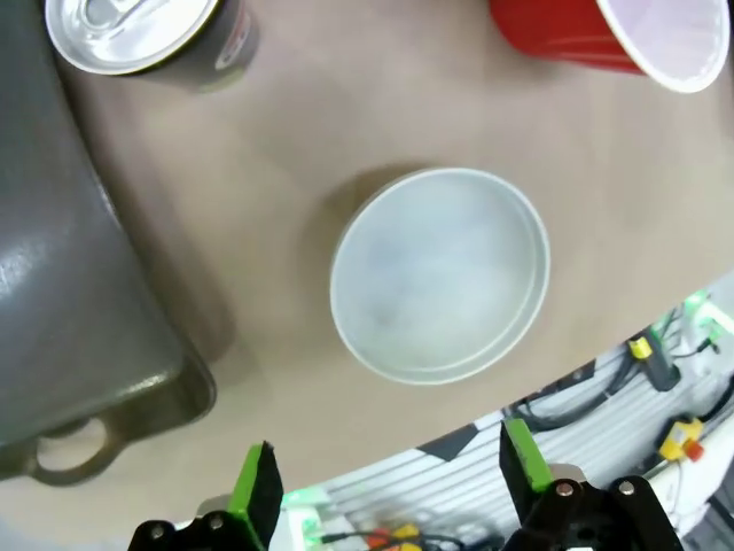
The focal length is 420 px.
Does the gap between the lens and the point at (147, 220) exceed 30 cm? no
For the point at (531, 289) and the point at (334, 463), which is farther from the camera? the point at (334, 463)
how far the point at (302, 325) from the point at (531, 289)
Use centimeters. ~13.5 cm
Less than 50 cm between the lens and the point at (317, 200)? yes
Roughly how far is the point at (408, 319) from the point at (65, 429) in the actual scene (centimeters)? ~26.3 cm
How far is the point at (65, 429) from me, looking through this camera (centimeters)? ~23.6 cm
